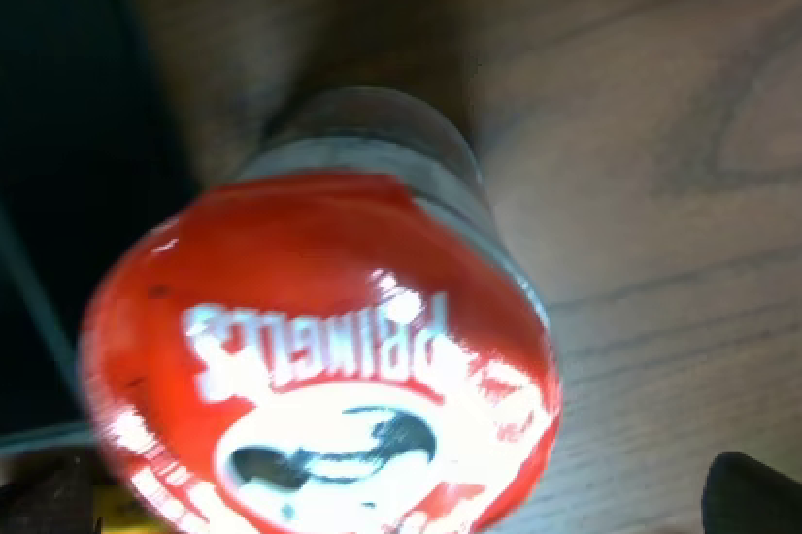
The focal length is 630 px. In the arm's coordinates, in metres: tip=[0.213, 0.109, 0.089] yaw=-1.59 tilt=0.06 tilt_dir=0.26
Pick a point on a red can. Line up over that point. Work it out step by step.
Red can: pixel (321, 379)
Going straight down, the gripper lands at: (389, 504)
Offset right in the picture ≈ -0.008 m
Offset up in the picture ≈ 0.024 m
Picture right, in the arm's axes = (cos(yaw), sin(yaw)) = (cos(-1.59), sin(-1.59)) = (-0.019, -1.000)
Picture up, in the arm's axes = (-sin(yaw), cos(yaw)) = (1.000, -0.019)
Move = offset right × picture right + offset up × picture up = -0.008 × (-0.019, -1.000) + 0.024 × (1.000, -0.019) = (0.024, 0.008) m
Target = tip + move = (0.213, 0.109) + (0.024, 0.008) = (0.237, 0.117) m
Length of the move = √(0.024² + 0.008²) = 0.025 m
Lined up already (within 0.02 m)? 0.025 ≥ 0.02, so no
